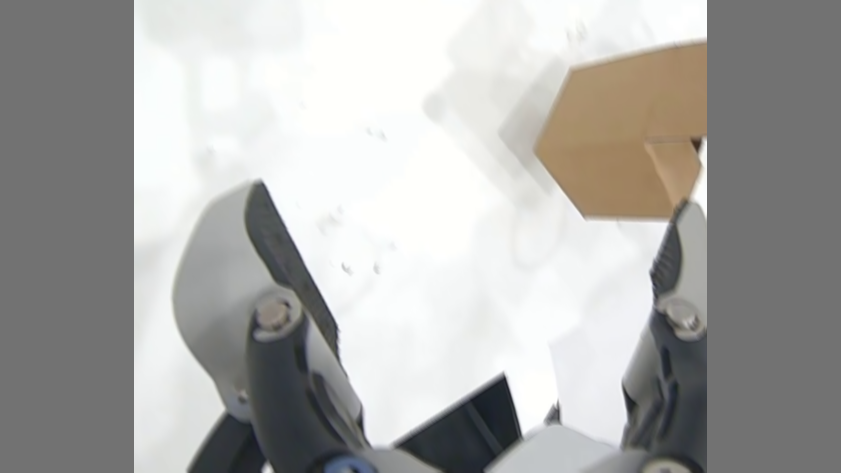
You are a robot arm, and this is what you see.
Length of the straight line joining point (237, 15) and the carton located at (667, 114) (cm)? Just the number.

24.5

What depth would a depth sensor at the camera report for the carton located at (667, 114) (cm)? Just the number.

23.0

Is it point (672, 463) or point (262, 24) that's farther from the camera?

point (262, 24)

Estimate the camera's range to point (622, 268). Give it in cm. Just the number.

44.1

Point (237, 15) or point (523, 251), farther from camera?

point (523, 251)

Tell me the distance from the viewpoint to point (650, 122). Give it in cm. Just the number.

23.6

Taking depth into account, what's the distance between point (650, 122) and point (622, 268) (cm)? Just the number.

24.3

